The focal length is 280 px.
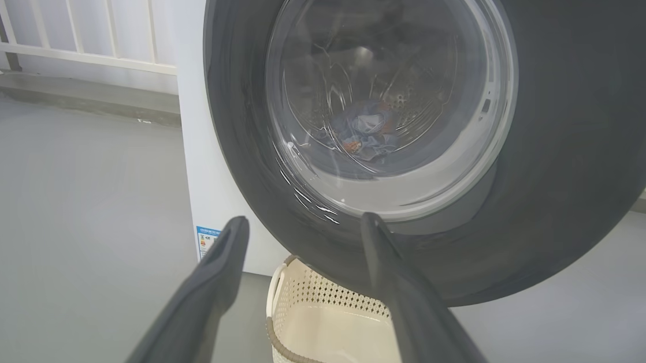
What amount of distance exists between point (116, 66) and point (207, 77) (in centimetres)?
127.9

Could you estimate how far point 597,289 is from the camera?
0.81 m

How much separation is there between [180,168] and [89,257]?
436 mm

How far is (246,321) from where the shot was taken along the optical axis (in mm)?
557

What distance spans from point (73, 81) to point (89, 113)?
0.879ft

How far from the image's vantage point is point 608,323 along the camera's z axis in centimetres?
70.4

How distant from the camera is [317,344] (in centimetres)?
54.9

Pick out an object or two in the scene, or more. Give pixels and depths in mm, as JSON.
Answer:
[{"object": "white railing", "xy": [77, 56], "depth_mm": 1276}]

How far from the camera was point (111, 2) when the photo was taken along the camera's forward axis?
3.767ft

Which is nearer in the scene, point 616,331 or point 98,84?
point 616,331

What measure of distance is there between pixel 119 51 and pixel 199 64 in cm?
120.3

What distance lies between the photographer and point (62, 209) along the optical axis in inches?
29.21

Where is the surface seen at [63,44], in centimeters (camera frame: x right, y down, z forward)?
(-121.7, -65.2, 125.5)

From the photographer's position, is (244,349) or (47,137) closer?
(244,349)

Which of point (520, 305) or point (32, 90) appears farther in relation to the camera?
point (32, 90)

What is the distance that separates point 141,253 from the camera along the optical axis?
0.66 m

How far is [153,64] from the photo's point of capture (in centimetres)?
127.7

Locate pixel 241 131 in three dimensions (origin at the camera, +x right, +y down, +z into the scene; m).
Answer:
(-0.125, -0.077, 0.440)
